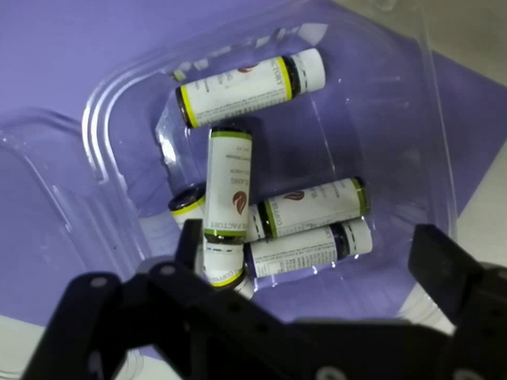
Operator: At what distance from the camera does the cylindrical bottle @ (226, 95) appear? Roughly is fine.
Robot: 20 centimeters
